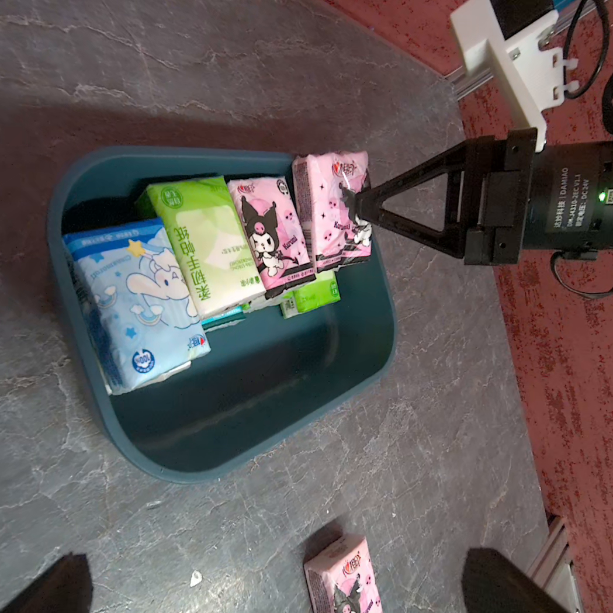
the blue pack at pixel (132,290) offset from fingertips (inches): 2.8 left, 1.0 up, 4.7 forward
the pink pack at pixel (339,571) depth along approach from fingertips (inches): 5.2
shift to point the jaws at the light green pack at pixel (195,208) (inches): 1.9 left, 2.1 up
Euclidean distance to the dark teal storage box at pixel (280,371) from fingertips (inches): 9.0
sideways offset of the pink pack at pixel (339,571) from fingertips (inches): 1.8 right
